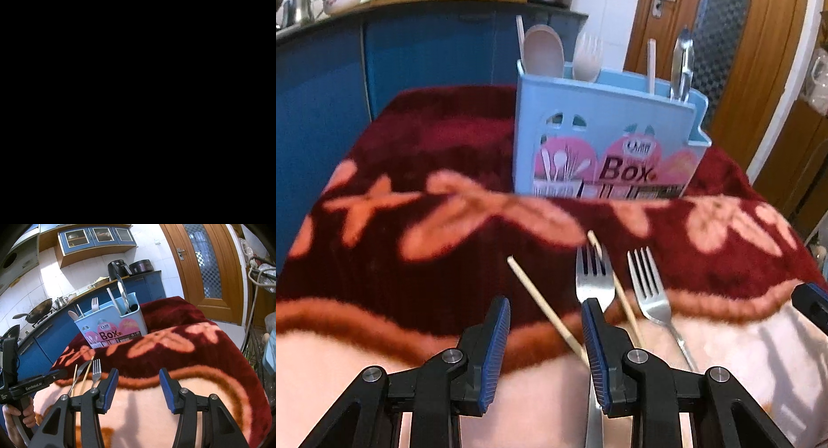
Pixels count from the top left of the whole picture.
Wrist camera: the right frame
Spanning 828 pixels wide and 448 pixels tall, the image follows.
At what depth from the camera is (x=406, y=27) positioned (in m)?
0.442

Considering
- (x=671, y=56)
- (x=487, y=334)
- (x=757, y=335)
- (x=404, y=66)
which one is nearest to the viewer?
(x=487, y=334)

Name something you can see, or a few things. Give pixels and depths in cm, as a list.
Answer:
- white stick-like handle [652,62]: 21.7 cm
- light blue utensil box [605,142]: 21.0 cm
- metal utensil [682,62]: 21.9 cm
- pale spoon [542,49]: 15.6 cm
- pale plastic fork [587,59]: 21.2 cm
- blanket-covered bench [420,177]: 25.6 cm

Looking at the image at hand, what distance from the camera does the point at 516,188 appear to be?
24.8cm

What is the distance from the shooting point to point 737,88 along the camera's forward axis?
3.502 feet

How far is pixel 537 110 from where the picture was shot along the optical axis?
187 mm

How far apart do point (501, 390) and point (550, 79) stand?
195 millimetres

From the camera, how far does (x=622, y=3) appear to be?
1.058m

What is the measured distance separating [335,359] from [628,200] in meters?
0.268

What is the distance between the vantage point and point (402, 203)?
0.207 meters

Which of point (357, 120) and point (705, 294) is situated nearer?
point (705, 294)

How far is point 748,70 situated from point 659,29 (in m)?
0.513

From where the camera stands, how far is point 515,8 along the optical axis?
0.731 metres

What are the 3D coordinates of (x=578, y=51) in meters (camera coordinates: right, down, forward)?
(0.024, -0.153, 0.209)

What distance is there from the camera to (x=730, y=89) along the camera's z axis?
109.4 cm

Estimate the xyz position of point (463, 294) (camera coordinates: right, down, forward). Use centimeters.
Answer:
(-5.4, 4.3, 15.9)

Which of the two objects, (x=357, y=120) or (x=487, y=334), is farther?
(x=357, y=120)

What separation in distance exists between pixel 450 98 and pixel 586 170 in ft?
1.011
